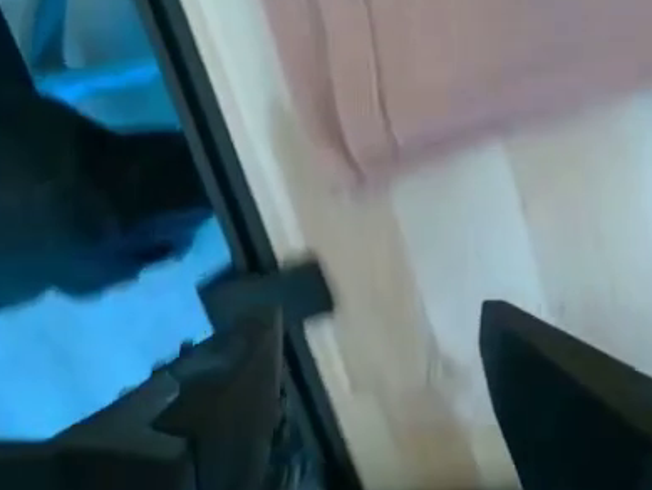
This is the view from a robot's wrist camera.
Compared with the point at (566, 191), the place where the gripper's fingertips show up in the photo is lower.
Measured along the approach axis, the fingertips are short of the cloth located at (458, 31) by 4 inches.
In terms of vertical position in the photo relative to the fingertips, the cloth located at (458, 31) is further up.
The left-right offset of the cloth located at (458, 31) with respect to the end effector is 1 inch to the right.
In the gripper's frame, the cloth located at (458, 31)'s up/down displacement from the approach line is 2 inches up.
